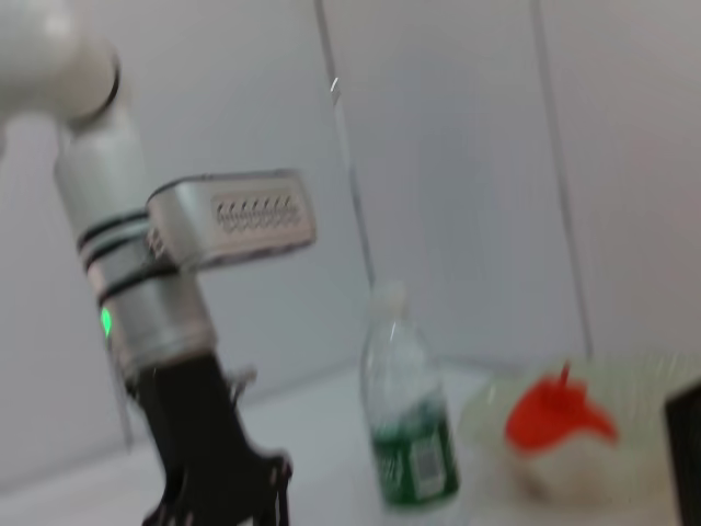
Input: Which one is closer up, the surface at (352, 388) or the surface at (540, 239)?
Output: surface at (540, 239)
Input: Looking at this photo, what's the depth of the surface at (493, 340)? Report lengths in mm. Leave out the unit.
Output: 860
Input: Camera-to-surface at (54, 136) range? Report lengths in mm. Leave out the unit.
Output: 826
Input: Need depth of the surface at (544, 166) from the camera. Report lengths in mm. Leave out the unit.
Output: 721
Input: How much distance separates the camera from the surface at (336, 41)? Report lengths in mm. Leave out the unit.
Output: 992
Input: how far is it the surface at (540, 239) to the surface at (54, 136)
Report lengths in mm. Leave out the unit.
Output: 600
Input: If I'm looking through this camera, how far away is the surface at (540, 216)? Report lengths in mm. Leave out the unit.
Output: 742
